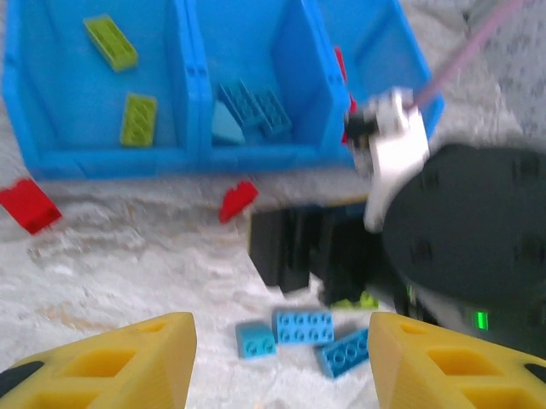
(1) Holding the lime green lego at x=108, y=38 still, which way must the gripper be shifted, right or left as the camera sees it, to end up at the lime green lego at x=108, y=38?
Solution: Left
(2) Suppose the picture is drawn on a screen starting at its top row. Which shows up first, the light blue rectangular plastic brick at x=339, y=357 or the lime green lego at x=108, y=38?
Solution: The lime green lego
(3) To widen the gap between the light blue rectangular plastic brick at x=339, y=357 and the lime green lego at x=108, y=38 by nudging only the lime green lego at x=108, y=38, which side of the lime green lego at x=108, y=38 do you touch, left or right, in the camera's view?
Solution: Right
